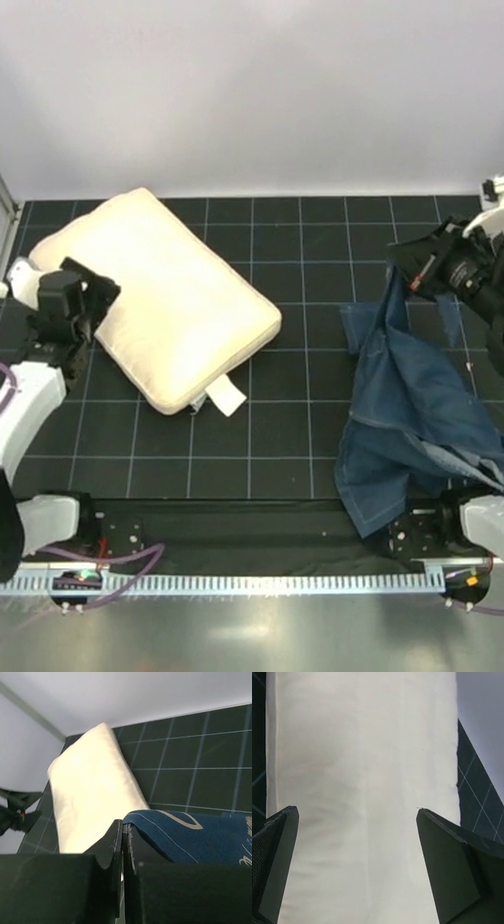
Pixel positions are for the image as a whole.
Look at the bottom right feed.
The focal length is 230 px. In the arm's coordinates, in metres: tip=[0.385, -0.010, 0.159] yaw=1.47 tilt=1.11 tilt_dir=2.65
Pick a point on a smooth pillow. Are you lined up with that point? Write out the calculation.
Smooth pillow: pixel (362, 751)
Going straight down, the gripper lands at: (311, 813)
Gap right in the picture ≈ 0.056 m
Gap up in the picture ≈ 0.065 m
Picture right, in the arm's axes = (cos(yaw), sin(yaw)) = (cos(1.47), sin(1.47)) = (0.101, 0.995)
Picture up, in the arm's axes = (-sin(yaw), cos(yaw)) = (-0.995, 0.101)
Move = gap right * picture right + gap up * picture up = 0.056 * (0.101, 0.995) + 0.065 * (-0.995, 0.101) = (-0.059, 0.062) m
Goal = tip + move = (0.385, -0.010) + (-0.059, 0.062) = (0.326, 0.052) m
Distance to move = sqrt((-0.059)^2 + 0.062^2) = 0.086 m
Lined up (within 0.02 m)? 0.086 >= 0.02, so no
